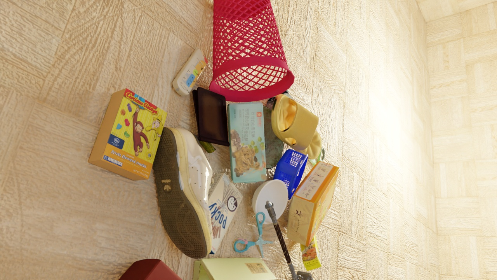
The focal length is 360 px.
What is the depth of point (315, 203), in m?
0.929
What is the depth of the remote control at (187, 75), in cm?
74.3
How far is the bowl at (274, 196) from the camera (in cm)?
86.5
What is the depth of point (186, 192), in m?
0.620
